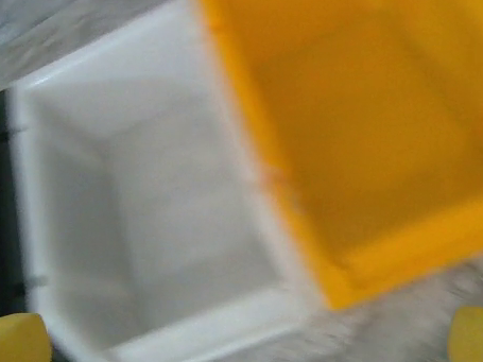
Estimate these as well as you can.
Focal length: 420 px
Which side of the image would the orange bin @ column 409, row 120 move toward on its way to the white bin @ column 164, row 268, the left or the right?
left
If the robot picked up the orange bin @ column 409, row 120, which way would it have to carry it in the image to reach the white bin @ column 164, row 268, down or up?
down
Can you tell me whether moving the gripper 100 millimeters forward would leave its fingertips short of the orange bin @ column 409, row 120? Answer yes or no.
Yes
